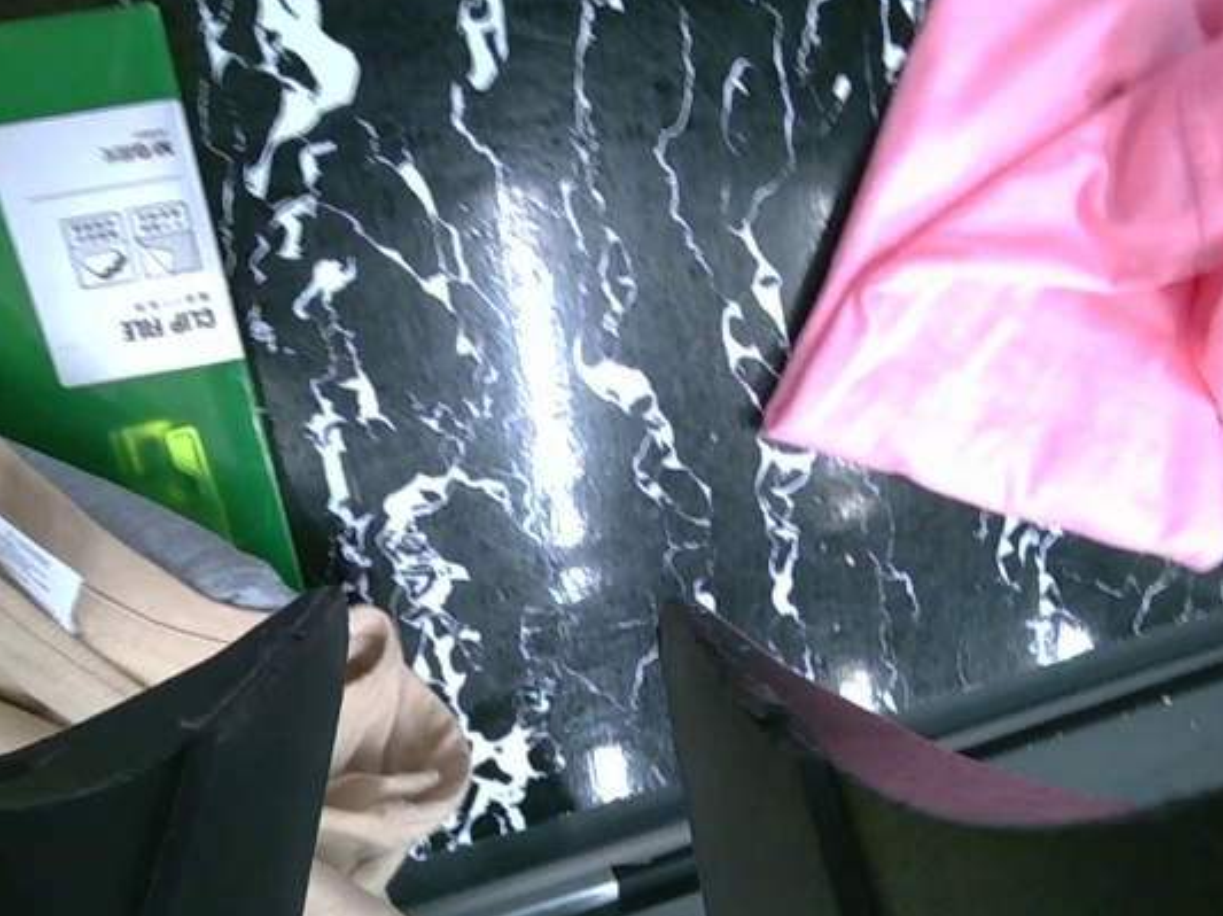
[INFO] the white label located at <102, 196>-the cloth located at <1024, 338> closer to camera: the white label
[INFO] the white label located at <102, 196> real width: 2.1 inches
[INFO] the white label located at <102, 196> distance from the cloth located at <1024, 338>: 12.5 inches
